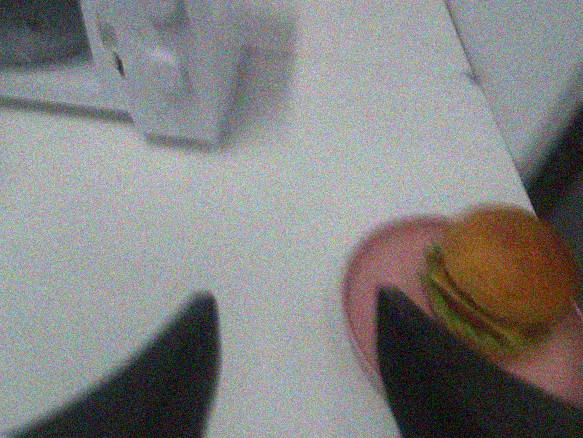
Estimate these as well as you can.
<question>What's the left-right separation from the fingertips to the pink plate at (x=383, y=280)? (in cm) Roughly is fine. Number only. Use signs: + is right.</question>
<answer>+9</answer>
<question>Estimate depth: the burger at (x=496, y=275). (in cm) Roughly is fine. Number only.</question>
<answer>34</answer>
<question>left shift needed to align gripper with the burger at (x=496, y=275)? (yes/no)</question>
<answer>No.</answer>
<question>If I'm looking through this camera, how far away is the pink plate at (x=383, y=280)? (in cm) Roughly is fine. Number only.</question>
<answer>42</answer>
